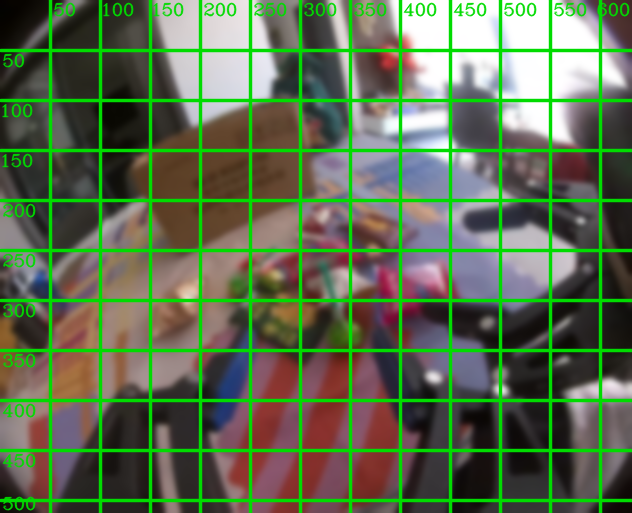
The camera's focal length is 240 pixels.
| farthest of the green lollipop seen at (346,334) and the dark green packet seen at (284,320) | the dark green packet |
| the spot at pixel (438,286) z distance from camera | 6.9 in |
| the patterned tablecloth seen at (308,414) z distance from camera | 5.9 in |
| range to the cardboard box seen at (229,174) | 11.0 in |
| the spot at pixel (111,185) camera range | 92.3 in |
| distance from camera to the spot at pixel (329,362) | 7.0 in |
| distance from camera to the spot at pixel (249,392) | 6.7 in |
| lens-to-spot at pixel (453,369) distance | 5.9 in |
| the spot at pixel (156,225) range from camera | 16.7 in |
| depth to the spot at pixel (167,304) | 8.3 in |
